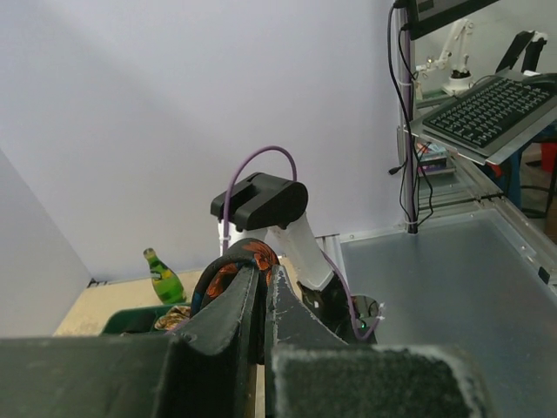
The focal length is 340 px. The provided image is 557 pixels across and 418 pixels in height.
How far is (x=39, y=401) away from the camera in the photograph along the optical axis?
0.029 metres

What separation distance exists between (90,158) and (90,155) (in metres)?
0.011

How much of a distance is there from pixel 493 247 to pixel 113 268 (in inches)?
44.30

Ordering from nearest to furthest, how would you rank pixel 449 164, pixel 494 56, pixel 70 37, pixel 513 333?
pixel 513 333 < pixel 70 37 < pixel 449 164 < pixel 494 56

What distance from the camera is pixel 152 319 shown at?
0.816 m

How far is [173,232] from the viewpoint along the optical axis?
1025mm

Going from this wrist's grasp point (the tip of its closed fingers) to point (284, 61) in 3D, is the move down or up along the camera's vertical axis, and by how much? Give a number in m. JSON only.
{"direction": "up", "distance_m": 0.356}

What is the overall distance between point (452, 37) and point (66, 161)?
1.693 meters

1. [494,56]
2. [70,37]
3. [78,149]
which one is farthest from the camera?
[494,56]

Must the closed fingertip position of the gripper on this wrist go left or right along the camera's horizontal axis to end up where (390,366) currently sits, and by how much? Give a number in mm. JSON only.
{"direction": "right", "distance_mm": 18}

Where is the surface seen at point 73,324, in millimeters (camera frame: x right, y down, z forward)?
(-596, 319, 950)

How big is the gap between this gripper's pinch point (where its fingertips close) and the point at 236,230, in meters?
0.340

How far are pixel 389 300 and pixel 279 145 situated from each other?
458 millimetres

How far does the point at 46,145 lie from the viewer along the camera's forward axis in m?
0.876

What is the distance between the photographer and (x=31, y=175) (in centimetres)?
92.9

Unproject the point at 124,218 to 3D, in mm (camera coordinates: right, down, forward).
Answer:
(-473, 19, 1003)

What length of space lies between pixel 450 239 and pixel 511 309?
0.244 meters

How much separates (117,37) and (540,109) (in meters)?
0.904

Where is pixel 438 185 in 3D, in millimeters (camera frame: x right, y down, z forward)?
(511, -86, 1121)

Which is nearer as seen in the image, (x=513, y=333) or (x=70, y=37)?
(x=513, y=333)

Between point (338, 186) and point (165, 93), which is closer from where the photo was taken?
point (165, 93)

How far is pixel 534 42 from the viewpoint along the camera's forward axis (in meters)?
1.120

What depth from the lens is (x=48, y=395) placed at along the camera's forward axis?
0.097ft

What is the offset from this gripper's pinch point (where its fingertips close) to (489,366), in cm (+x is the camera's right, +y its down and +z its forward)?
(2.7, -1.0, -11.7)

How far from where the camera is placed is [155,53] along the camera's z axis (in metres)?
0.741

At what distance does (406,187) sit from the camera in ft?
2.898
